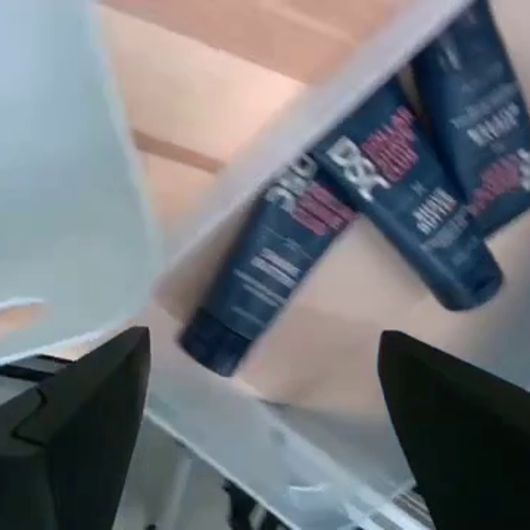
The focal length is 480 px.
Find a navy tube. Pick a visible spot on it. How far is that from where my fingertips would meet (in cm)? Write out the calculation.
Where the fingertips would meet: pixel (266, 349), depth: about 10.9 cm
Navy tube: pixel (299, 215), depth: about 18.5 cm
Ahead = object depth - fingertip depth = 18.5 - 10.9 = 7.6 cm
Right of the fingertips: about 2.0 cm
Down from the fingertips: about -3.9 cm
Straight-line distance = sqrt(ahead^2 + right^2 + down^2) = sqrt(7.6^2 + 2.0^2 + (-3.9)^2) = 8.8 cm
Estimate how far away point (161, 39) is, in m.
0.172
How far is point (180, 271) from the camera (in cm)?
20.5
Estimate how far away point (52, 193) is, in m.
0.184
